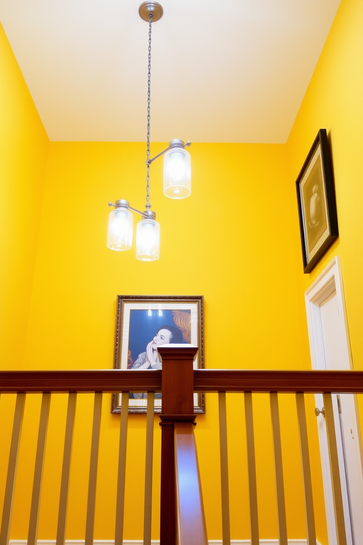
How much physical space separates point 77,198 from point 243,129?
163 centimetres

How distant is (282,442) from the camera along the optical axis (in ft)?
10.9

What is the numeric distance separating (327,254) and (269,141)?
5.42ft

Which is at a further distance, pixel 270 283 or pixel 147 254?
pixel 270 283

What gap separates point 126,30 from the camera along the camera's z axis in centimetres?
313

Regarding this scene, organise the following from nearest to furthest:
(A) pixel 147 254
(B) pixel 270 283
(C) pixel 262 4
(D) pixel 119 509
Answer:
(D) pixel 119 509, (A) pixel 147 254, (C) pixel 262 4, (B) pixel 270 283

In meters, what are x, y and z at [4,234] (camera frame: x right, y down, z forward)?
(-1.26, -0.27, 3.21)

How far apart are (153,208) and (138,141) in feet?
2.35

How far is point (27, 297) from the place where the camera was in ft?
12.0

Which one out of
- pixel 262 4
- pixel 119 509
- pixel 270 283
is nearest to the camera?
pixel 119 509

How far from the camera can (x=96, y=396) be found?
4.98 feet

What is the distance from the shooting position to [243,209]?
13.2ft

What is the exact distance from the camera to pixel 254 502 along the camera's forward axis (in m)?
1.40

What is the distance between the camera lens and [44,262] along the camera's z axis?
3.86 metres

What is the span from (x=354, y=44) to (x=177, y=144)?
49.3 inches

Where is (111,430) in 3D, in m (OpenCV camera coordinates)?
(-0.53, 1.20, 3.41)

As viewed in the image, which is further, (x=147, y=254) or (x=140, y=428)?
(x=140, y=428)

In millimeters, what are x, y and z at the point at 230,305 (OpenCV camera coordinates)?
(407, 274, 3719)

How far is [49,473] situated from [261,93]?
11.1 feet

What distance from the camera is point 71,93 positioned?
3.68 m

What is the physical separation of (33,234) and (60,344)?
3.14 feet

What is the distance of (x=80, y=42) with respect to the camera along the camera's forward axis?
3234mm
